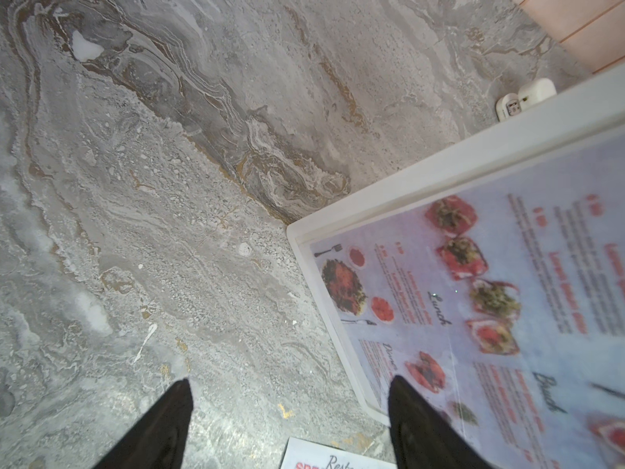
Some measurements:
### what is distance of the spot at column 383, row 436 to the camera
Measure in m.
0.236

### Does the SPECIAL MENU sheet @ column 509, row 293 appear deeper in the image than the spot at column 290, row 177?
No.

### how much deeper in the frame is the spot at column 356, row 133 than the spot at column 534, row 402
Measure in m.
0.130

